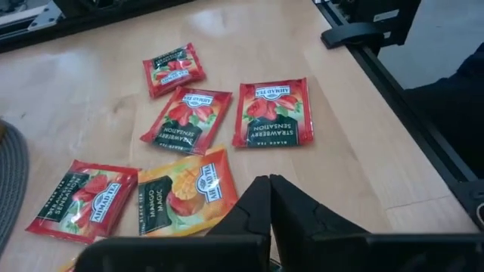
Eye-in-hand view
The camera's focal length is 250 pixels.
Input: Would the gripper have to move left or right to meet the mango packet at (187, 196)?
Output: left
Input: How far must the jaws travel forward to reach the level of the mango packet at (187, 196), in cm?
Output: 6.2
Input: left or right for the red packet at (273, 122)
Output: right
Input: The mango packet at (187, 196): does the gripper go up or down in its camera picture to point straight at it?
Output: down
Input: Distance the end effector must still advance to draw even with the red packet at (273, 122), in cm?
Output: 10.4
